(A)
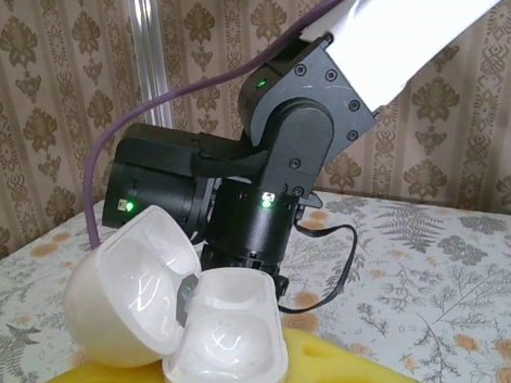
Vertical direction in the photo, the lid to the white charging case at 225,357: down.
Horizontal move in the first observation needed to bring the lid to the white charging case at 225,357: right.
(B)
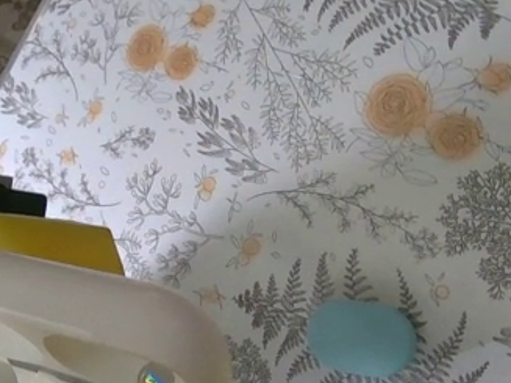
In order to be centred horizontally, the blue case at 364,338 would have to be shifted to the left.
